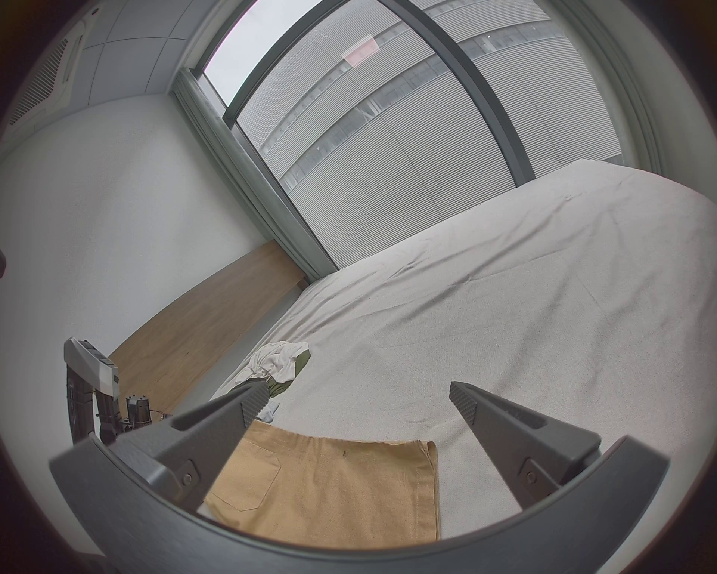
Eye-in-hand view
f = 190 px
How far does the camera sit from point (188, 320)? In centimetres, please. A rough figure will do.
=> 81 cm.
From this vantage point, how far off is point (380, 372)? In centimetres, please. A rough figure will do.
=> 35 cm.
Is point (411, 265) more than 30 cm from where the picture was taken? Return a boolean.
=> True
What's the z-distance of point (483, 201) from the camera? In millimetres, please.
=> 941 mm.
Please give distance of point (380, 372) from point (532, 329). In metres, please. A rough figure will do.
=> 0.27 m.
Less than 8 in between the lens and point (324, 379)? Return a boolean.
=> False
